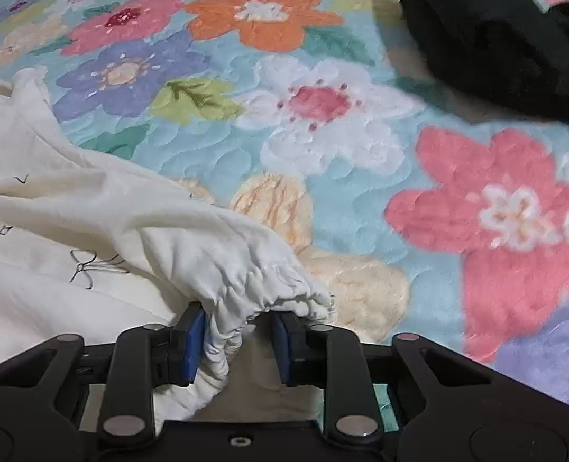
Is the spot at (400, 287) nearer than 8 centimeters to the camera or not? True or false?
false

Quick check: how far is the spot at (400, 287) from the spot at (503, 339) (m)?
approx. 0.06 meters

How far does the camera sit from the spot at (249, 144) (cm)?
approx. 24 centimeters

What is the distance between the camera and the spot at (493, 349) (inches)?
approx. 6 inches

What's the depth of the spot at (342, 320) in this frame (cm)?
approx. 16 centimeters

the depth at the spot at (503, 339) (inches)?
approx. 6 inches

